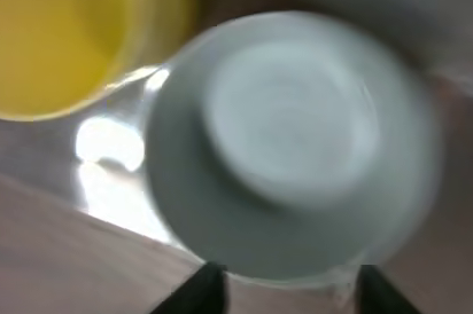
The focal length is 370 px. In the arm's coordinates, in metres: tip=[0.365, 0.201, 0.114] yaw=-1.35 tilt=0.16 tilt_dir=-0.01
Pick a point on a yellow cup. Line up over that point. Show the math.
Yellow cup: at (0, 29)
Spot straight below the gripper: (280, 158)
Offset right in the picture ≈ -0.100 m
Offset up in the picture ≈ 0.066 m
Picture right, in the arm's axes = (cos(yaw), sin(yaw)) = (cos(-1.35), sin(-1.35)) = (0.219, -0.976)
Picture up, in the arm's axes = (-sin(yaw), cos(yaw)) = (0.976, 0.219)
Move = offset right · picture right + offset up · picture up = -0.100 · (0.219, -0.976) + 0.066 · (0.976, 0.219) = (0.043, 0.112) m
Target = tip + move = (0.365, 0.201) + (0.043, 0.112) = (0.408, 0.313) m
Length of the move = √(0.043² + 0.112²) = 0.120 m
Lined up to begin with (within 0.02 m)? 0.120 ≥ 0.02, so no
